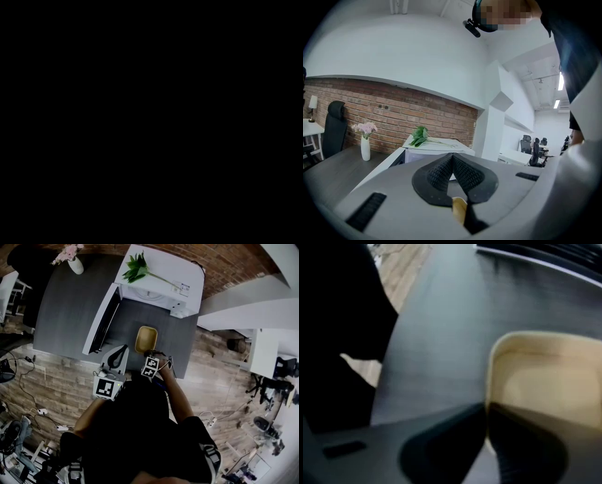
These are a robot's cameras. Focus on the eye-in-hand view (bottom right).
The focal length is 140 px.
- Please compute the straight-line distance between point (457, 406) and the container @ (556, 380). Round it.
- Approximately 12 centimeters.
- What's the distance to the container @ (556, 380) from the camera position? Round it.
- Approximately 13 centimeters.
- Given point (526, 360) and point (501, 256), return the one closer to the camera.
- Point (526, 360).
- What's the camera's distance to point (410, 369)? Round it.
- Approximately 17 centimeters.
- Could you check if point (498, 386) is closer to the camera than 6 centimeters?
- No.
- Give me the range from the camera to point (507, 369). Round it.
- Approximately 15 centimeters.
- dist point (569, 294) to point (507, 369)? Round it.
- Approximately 19 centimeters.
